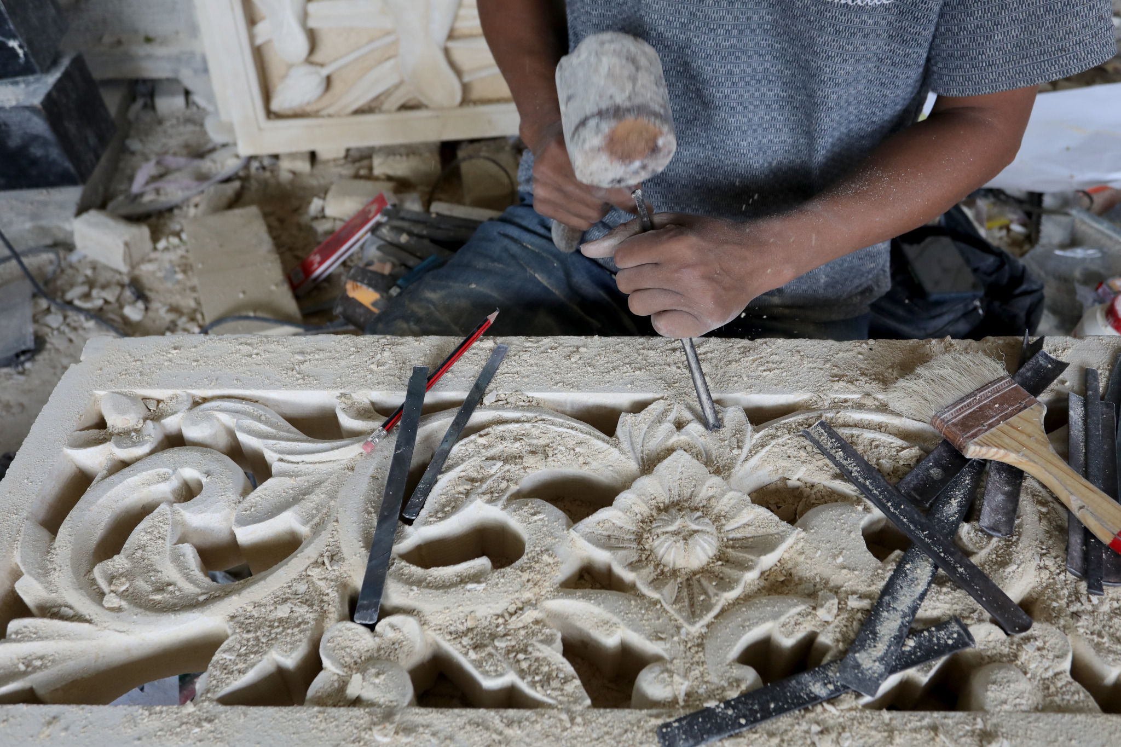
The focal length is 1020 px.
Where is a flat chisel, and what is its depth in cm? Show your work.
Location: (453, 437)
Endpoints: (406, 522), (502, 345)
Apparent span = √((502 − 406)² + (522 − 345)²) = 201 px
True span ≈ 15.9 cm
Distance from the camera = focal length × true span ÷ apparent span = 1020 × 15.9 ÷ 201 = 80.7 cm
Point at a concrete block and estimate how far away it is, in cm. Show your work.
Location: (239, 272)
Endpoints: (210, 215), (273, 334)
Apparent span = √((273 − 210)² + (334 − 215)²) = 135 px
True span ≈ 20.8 cm
Distance from the camera = focal length × true span ÷ apparent span = 1020 × 20.8 ÷ 135 = 157.2 cm
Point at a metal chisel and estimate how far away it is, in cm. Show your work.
Location: (390, 501)
Endpoints: (363, 624), (422, 366)
Apparent span = √((422 − 363)² + (624 − 366)²) = 265 px
True span ≈ 19.8 cm
Distance from the camera = focal length × true span ÷ apparent span = 1020 × 19.8 ÷ 265 = 76.2 cm
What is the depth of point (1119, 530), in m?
0.71
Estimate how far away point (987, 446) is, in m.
0.76
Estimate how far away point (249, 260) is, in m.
1.58
